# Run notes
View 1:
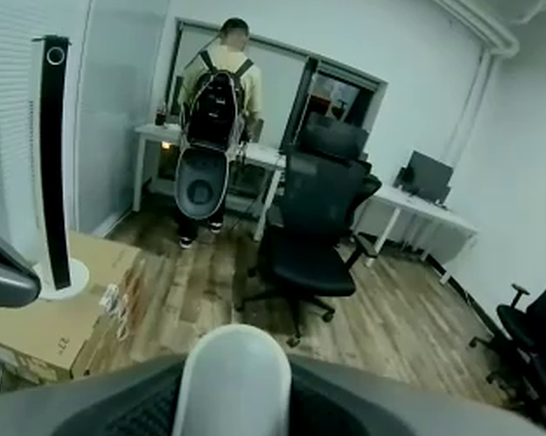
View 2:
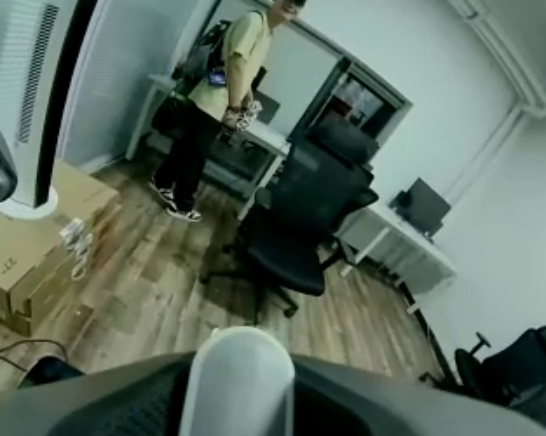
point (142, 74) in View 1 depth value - 1.84 metres
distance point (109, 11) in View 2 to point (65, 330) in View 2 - 1.52 metres
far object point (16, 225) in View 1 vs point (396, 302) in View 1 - point (396, 302) in View 1
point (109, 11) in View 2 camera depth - 0.97 metres
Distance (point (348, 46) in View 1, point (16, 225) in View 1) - 3.17 metres
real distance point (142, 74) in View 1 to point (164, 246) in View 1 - 1.43 metres
